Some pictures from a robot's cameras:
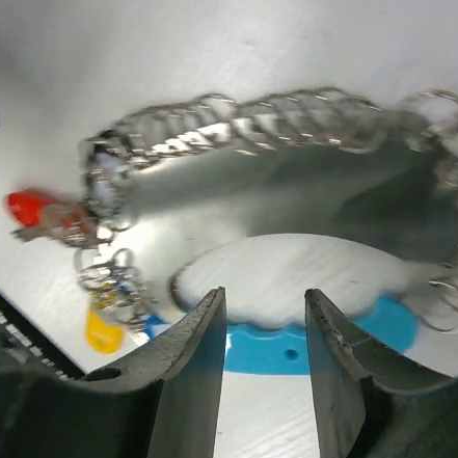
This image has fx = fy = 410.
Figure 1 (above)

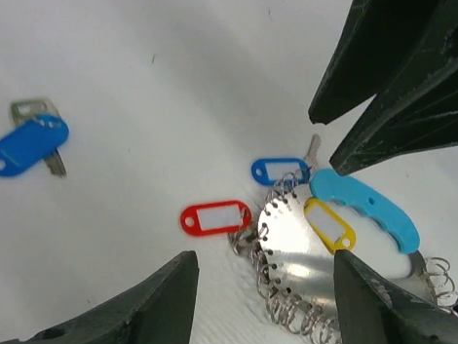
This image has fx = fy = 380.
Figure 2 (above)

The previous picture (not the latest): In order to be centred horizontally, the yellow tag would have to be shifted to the right.
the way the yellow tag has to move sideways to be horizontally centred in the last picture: left.
